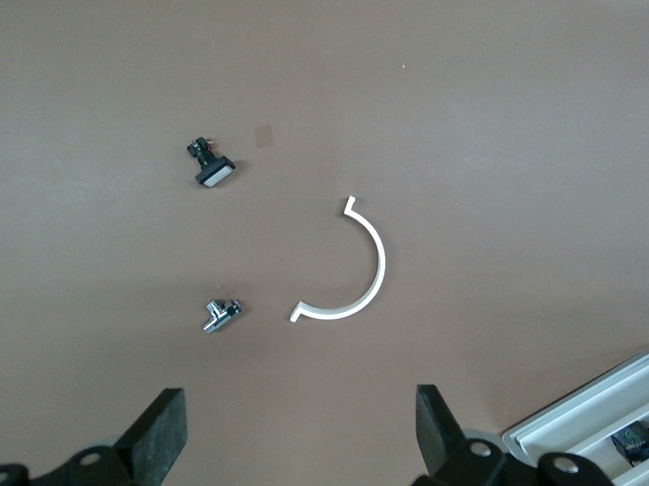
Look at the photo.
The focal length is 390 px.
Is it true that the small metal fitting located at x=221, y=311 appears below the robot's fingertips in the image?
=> No
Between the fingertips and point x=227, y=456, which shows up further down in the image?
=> Point x=227, y=456
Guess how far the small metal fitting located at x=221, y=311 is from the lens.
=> 55.8 cm
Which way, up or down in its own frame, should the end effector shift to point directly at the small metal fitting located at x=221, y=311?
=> Down
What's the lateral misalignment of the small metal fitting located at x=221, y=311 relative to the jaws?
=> Left by 14.1 cm
